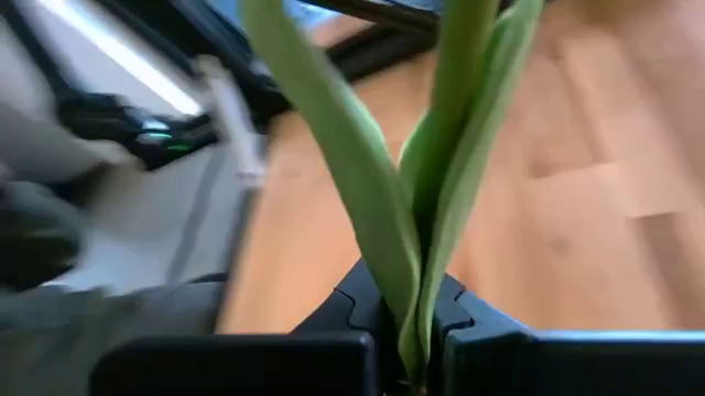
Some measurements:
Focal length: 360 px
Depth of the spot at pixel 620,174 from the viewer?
About 8.4 inches
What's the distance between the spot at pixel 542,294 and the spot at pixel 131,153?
About 23.1 inches
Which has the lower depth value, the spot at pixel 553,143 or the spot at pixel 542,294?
The spot at pixel 542,294
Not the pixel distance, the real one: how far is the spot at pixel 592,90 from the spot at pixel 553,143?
About 1.9 inches
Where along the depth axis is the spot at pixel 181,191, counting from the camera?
About 19.9 inches
